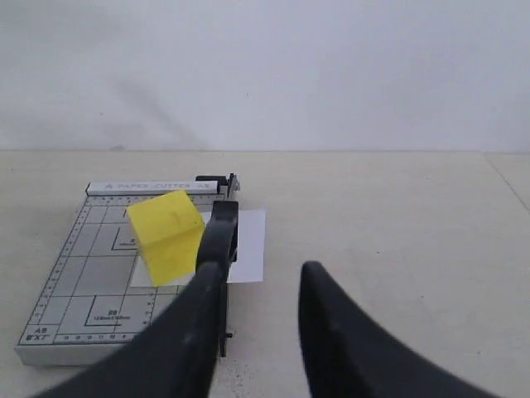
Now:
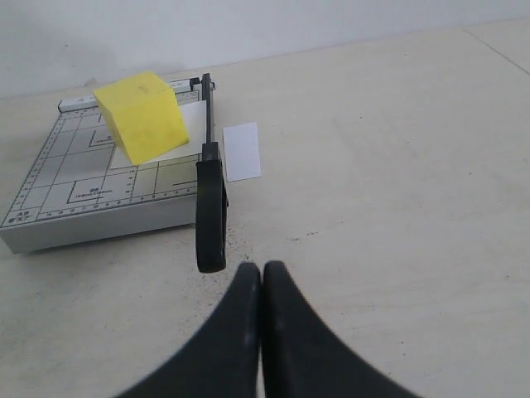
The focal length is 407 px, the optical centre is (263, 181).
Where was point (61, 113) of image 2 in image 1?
[88, 196]
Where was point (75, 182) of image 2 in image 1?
[95, 297]
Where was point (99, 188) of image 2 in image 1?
[118, 312]
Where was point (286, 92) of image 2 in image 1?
[307, 201]
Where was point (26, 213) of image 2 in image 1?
[44, 331]
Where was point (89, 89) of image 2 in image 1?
[115, 154]
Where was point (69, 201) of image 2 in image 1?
[86, 324]
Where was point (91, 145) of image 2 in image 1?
[114, 248]
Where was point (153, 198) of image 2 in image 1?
hidden
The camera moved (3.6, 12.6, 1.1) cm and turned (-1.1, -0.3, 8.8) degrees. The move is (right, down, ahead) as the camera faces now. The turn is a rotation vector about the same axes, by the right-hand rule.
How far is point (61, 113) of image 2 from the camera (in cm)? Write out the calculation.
Match in image 1: (88, 196)
Lens distortion: small
With the camera's turn undone = (88, 196) rotated by (1.1, 0.3, -8.8) degrees = (94, 215)
Parallax in y = 215 − 113 = 102 px
Pixels from centre = 215 − 181 = 34 px
Depth = (focal length × move down − pixels from centre × move ahead) ÷ parallax = (407 × 12.6 − 34 × 1.1) ÷ 102 = (5128.2 − 37.4) ÷ 102 = 5090.8 ÷ 102 = 49.9 cm
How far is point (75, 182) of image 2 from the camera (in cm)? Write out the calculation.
Match in image 1: (95, 297)
Lens distortion: small
With the camera's turn undone = (95, 297) rotated by (1.1, 0.3, -8.8) degrees = (117, 312)
Parallax in y = 312 − 182 = 130 px
Pixels from centre = 312 − 181 = 131 px
Depth = (focal length × move down − pixels from centre × move ahead) ÷ parallax = (407 × 12.6 − 131 × 1.1) ÷ 130 = (5128.2 − 144.1) ÷ 130 = 4984.1 ÷ 130 = 38.3 cm
